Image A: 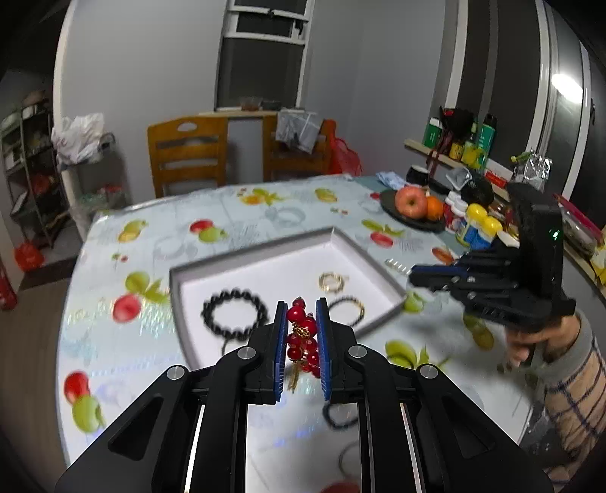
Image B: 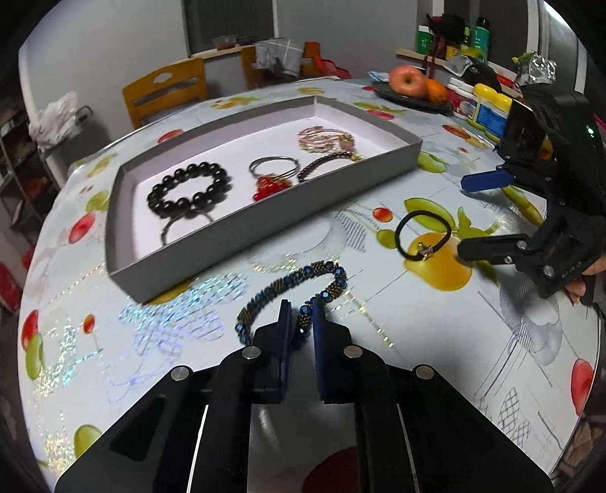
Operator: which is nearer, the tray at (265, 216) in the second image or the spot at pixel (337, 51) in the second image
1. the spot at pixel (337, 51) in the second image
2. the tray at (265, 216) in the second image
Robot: 2
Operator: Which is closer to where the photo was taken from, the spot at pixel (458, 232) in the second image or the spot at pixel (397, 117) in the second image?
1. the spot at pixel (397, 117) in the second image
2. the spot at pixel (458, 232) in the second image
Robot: 2
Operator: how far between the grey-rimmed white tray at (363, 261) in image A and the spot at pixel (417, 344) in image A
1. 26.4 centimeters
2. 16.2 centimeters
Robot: 2
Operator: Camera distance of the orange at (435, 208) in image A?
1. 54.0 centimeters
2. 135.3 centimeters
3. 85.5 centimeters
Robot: 1
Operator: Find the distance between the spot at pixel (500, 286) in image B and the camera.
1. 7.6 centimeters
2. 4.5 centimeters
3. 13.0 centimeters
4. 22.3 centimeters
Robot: 3
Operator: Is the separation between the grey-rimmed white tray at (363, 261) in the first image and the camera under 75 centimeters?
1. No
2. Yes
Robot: 2
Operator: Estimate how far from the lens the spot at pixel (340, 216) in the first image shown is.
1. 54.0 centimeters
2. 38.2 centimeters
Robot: 1
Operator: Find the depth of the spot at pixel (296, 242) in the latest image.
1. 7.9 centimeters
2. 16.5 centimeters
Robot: 2
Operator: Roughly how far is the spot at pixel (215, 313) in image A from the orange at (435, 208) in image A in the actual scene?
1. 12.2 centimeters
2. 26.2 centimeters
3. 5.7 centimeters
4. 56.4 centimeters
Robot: 4
